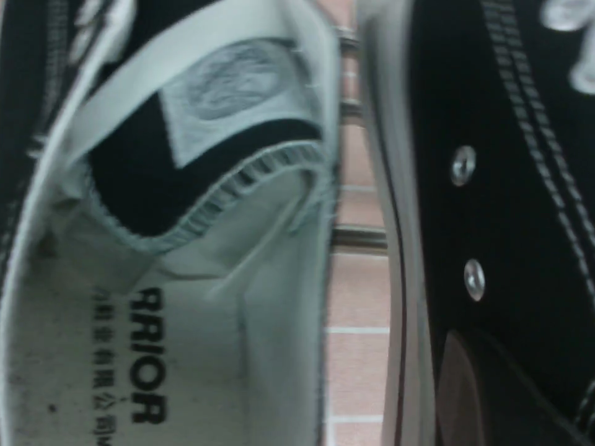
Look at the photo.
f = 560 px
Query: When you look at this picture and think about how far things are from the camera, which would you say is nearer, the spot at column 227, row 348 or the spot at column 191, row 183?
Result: spot at column 191, row 183
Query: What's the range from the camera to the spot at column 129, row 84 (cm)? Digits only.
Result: 11.4
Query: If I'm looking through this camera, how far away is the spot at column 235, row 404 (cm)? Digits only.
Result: 13.1
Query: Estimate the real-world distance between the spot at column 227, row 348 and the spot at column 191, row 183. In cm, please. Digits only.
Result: 4.8
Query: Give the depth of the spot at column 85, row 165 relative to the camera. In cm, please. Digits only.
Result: 11.7
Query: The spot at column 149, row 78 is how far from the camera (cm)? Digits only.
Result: 11.4
